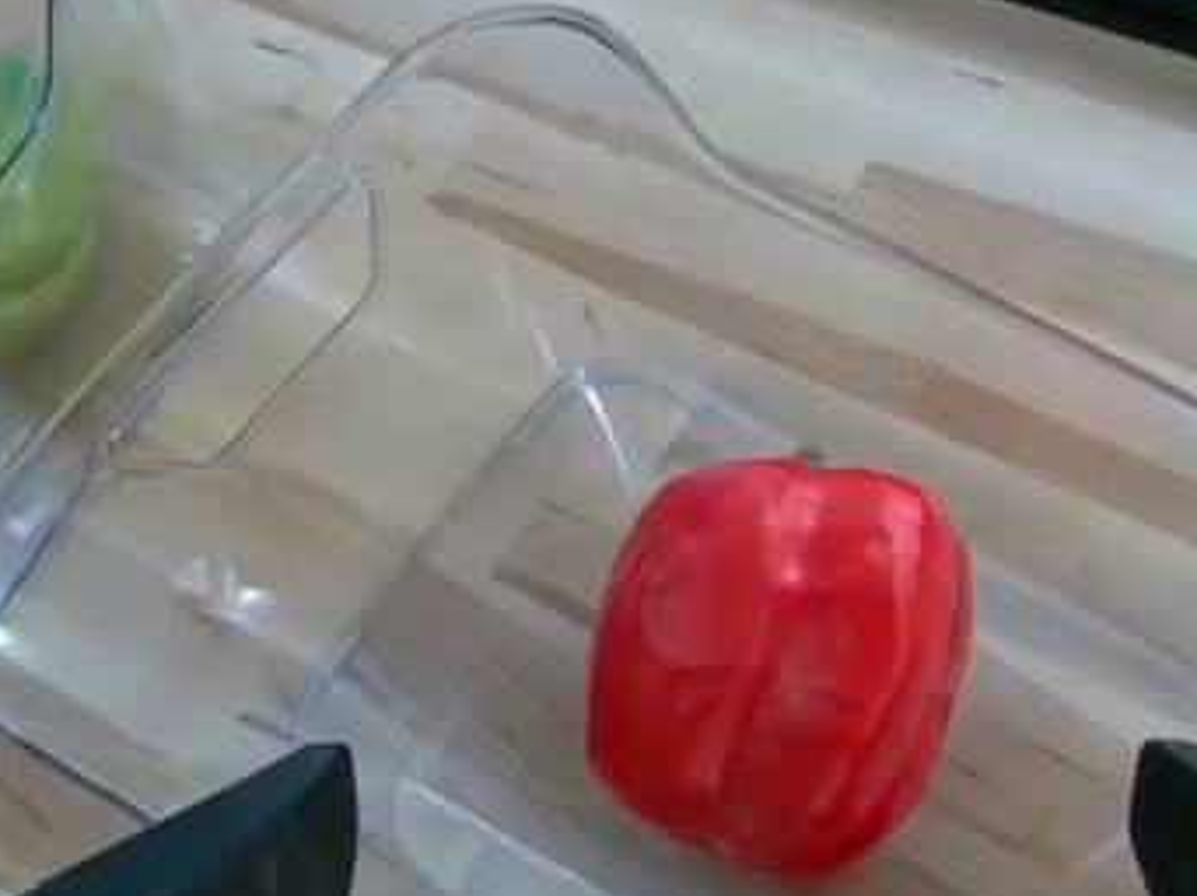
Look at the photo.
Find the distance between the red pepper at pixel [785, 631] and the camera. 208 mm
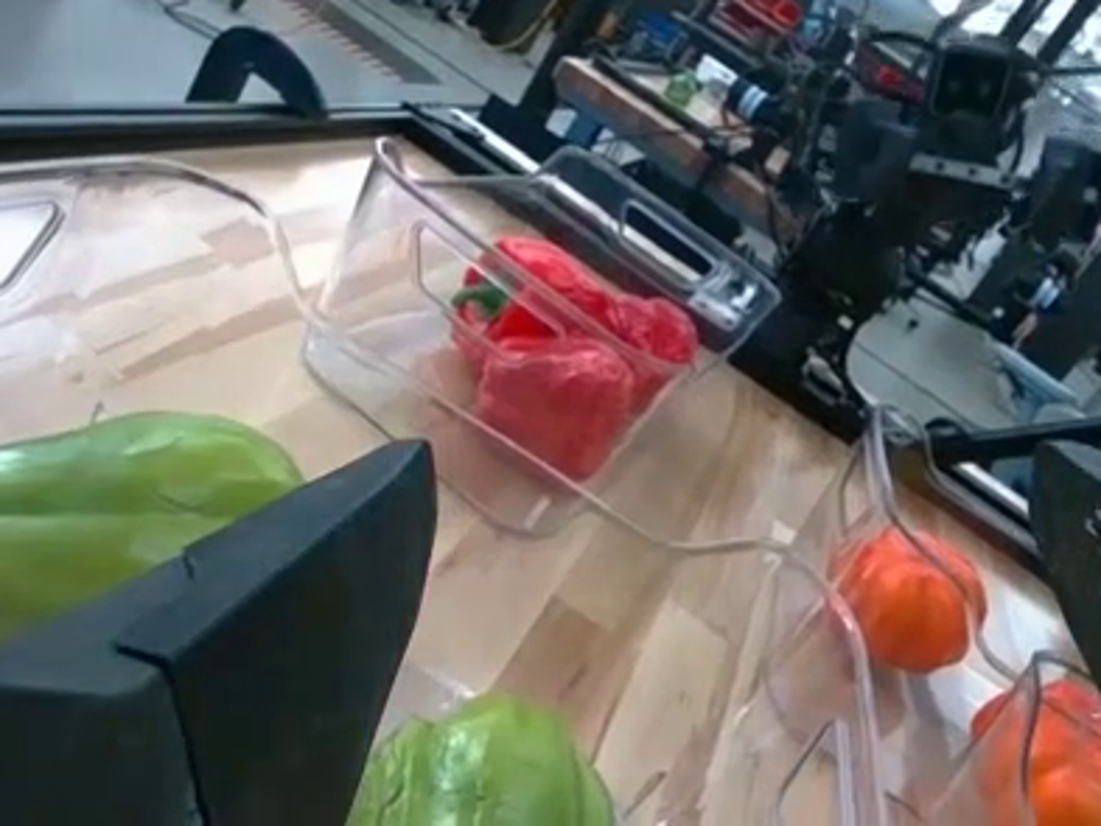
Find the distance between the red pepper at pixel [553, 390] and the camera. 419 mm
